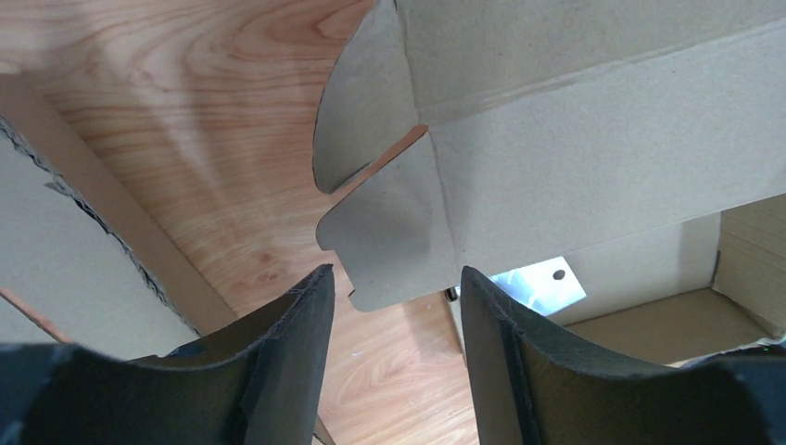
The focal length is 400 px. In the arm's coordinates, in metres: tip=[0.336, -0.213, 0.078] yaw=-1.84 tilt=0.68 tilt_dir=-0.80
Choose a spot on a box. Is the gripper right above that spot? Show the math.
Box: pixel (599, 106)
Where the gripper would land: (387, 264)
Offset right in the picture: about 0.062 m
Offset up in the picture: about 0.061 m
Picture right, in the arm's axes = (cos(yaw), sin(yaw)) = (cos(-1.84), sin(-1.84)) = (-0.266, -0.964)
Picture up, in the arm's axes = (-sin(yaw), cos(yaw)) = (0.964, -0.266)
Move = offset right * picture right + offset up * picture up = 0.062 * (-0.266, -0.964) + 0.061 * (0.964, -0.266) = (0.042, -0.076) m
New position = tip + move = (0.336, -0.213) + (0.042, -0.076) = (0.378, -0.289) m
Length of the move = sqrt(0.042^2 + (-0.076)^2) = 0.087 m
Lined up (within 0.02 m)? 0.087 >= 0.02, so no
